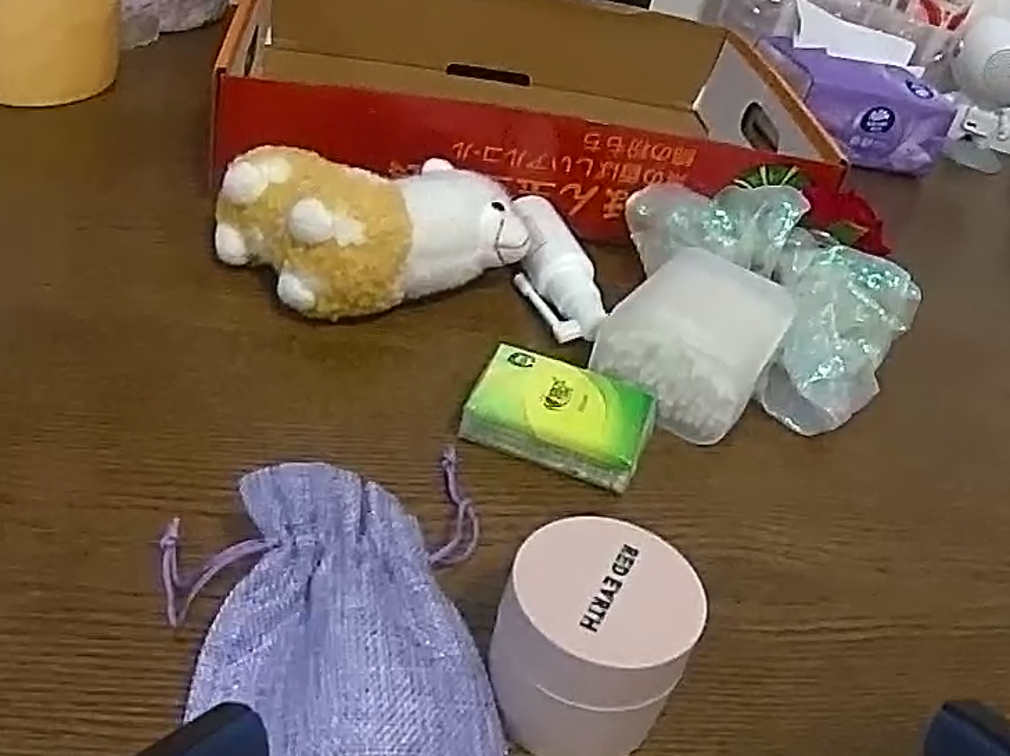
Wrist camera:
To crop this photo so the green packet at pixel (557, 416) is cut out but the plush sheep stays in, which side should be trimmed: right or left?
(A) right
(B) left
A
If a reach ended at the green packet at pixel (557, 416) instead of the plush sheep, which way must the arm go to fix it, right or left?
(A) left
(B) right
A
Scanning the photo bottom row first and moving up, which gets encountered earlier, the plush sheep or the green packet at pixel (557, 416)?
(A) the plush sheep
(B) the green packet
B
Should a centred tool travel towards or away from the right side of the frame to grab the yellow mug?
(A) towards
(B) away from
B
After a vertical flip (top swapped with bottom), which half of the image would the yellow mug be in, left or right?
(A) left
(B) right
A
